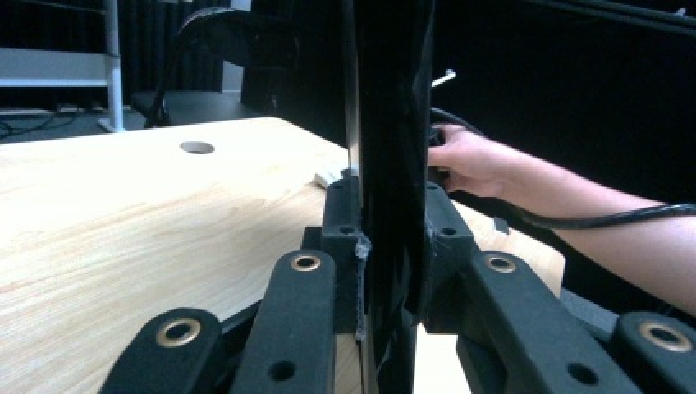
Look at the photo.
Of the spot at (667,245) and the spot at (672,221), the spot at (667,245) is lower.
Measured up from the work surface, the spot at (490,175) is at 10.8 centimetres.
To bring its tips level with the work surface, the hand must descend 16.9 centimetres.
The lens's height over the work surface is 22.4 centimetres.
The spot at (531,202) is 9.3 centimetres above the work surface.
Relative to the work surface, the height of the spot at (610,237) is 9.4 centimetres.
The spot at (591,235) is 8.8 centimetres above the work surface.
